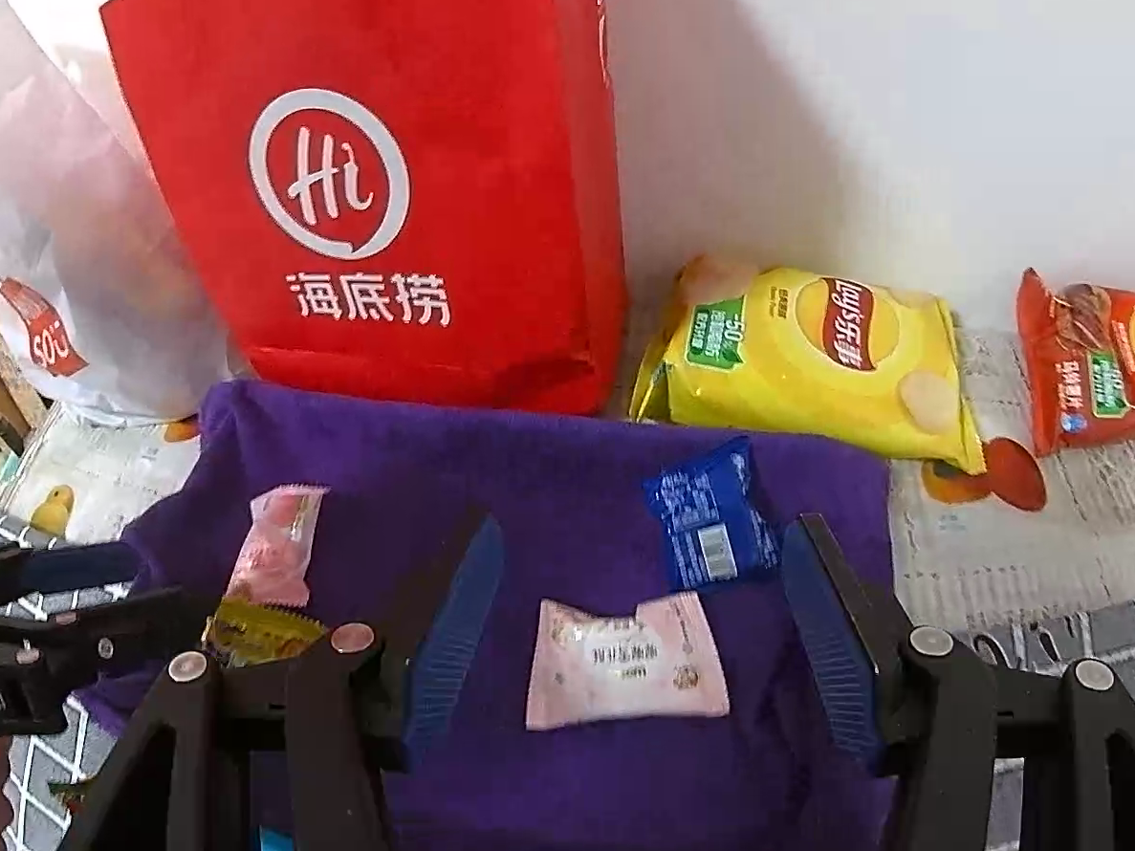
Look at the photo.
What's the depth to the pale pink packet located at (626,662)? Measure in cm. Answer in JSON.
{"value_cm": 21}

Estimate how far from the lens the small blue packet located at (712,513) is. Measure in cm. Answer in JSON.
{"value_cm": 25}

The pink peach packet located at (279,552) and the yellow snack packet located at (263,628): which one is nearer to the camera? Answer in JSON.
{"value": "yellow snack packet"}

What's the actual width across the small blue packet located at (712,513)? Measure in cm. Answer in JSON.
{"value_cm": 4}

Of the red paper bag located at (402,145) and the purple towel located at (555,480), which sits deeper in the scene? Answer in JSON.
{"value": "purple towel"}

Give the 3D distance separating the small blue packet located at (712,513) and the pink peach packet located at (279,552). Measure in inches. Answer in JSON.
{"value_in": 8}

